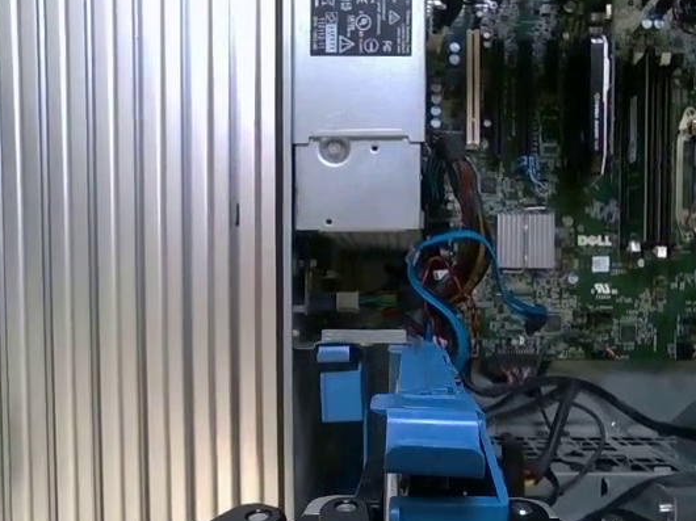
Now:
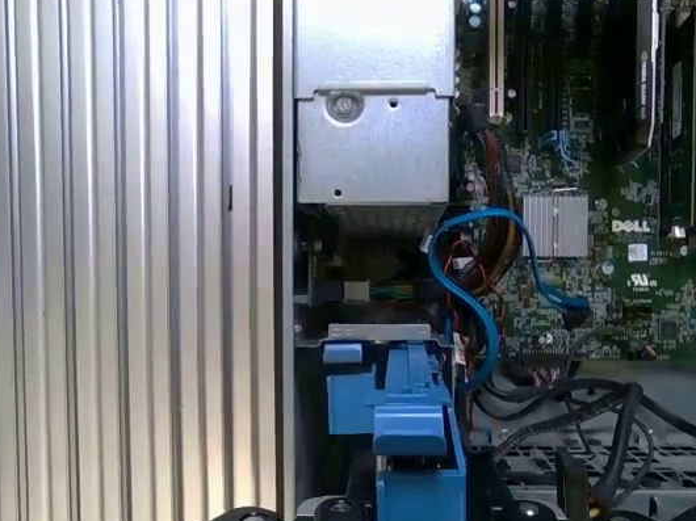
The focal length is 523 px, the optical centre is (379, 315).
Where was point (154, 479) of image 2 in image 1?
[169, 466]
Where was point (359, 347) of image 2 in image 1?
[347, 348]
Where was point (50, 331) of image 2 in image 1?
[77, 333]
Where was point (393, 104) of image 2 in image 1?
[374, 148]
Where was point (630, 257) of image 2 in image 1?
[594, 268]
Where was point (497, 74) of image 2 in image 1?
[473, 106]
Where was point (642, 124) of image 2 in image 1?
[596, 154]
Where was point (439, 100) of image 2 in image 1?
[412, 145]
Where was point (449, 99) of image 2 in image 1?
[420, 143]
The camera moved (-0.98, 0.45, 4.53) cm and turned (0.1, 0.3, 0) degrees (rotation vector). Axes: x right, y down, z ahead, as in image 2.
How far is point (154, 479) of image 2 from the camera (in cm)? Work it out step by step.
Match in image 1: (169, 466)
Lens distortion: small
Corrected for the turn = (169, 466) rotated by (-0.1, -0.3, 0) degrees = (166, 467)
Disparity in x = 166 - 154 = 12 px
Pixels from centre = 166 - 379 = -213 px
Depth = (focal length × move right - pixels from centre × move ahead) / disparity = (523 × (-0.98) - (-213) × 4.53) / 12 = (-512.54 - (-964.89)) / 12 = 452.35 / 12 = 37.7 cm
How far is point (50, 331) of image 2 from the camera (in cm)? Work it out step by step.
Match in image 1: (77, 333)
Lens distortion: small
Corrected for the turn = (77, 333) rotated by (-0.1, -0.3, 0) degrees = (73, 334)
Disparity in x = 73 - 50 = 23 px
Pixels from centre = 73 - 379 = -306 px
Depth = (focal length × move right - pixels from centre × move ahead) / disparity = (523 × (-0.98) - (-306) × 4.53) / 23 = (-512.54 - (-1386.18)) / 23 = 873.64 / 23 = 38.0 cm
